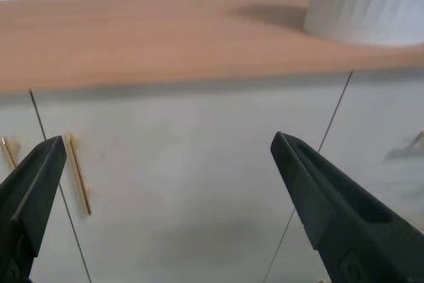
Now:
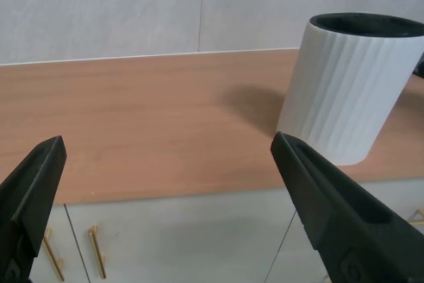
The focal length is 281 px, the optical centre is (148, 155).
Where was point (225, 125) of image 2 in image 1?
[239, 21]
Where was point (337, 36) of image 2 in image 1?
out of view
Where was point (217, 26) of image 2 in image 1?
out of view
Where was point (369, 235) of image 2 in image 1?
on the gripper
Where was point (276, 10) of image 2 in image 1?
out of view
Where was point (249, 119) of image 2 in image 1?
[268, 18]
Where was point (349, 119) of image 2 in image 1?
out of view
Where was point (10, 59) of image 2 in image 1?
out of view
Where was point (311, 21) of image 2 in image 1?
out of view
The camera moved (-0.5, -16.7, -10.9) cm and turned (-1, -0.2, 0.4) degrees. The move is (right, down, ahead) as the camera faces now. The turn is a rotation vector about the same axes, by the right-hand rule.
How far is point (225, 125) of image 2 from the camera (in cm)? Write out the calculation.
Match in image 1: (239, 21)
Lens distortion: small
With the camera's turn undone = (239, 21) rotated by (1, 0.2, -0.4) degrees = (240, 14)
Parallax in y = 14 - 125 = -111 px
Pixels from centre = 14 - 155 = -141 px
Depth = (focal length · move down - pixels from centre · move ahead) / parallax = (281 · (-16.7) - (-141) · (-10.9)) / (-111) = (-4692.7 - 1536.9) / (-111) = -6229.6 / (-111) = 56.1 cm
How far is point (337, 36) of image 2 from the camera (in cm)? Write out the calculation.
Match in image 1: out of view, so can't triangulate
Estimated depth ≈ 36.4 cm
